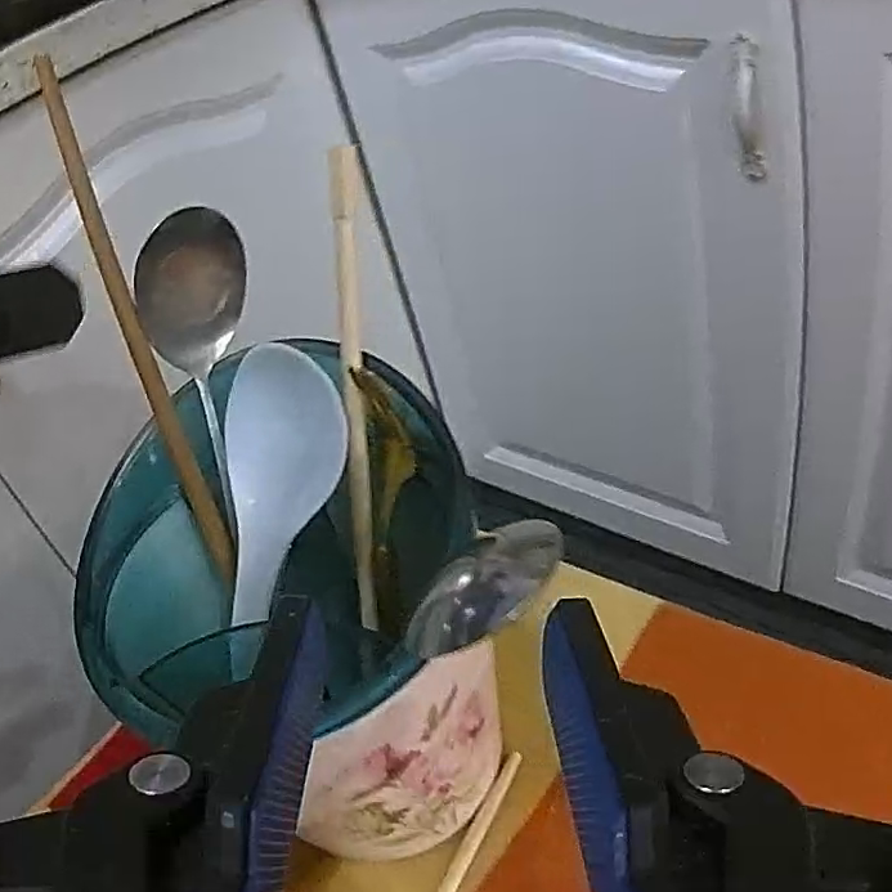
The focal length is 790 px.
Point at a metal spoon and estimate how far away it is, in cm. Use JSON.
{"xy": [480, 591], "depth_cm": 16.2}
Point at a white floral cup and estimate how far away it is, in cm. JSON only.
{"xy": [395, 778], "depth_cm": 20.0}
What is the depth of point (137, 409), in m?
0.670
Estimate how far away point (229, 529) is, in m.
0.254
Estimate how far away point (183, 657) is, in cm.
21.5
